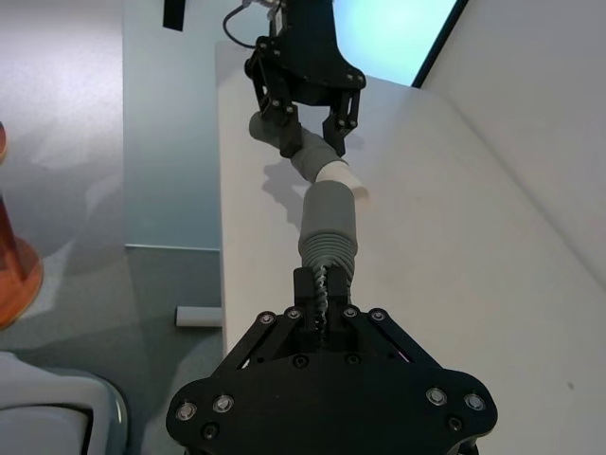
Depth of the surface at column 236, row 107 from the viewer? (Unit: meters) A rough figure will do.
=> 0.58 m
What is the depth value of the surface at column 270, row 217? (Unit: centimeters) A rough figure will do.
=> 44 cm
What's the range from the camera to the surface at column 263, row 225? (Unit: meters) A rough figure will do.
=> 0.43 m
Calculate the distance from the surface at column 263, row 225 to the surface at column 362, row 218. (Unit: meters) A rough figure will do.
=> 0.15 m
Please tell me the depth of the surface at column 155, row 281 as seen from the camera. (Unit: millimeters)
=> 1330 mm
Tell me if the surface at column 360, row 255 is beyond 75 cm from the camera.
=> No
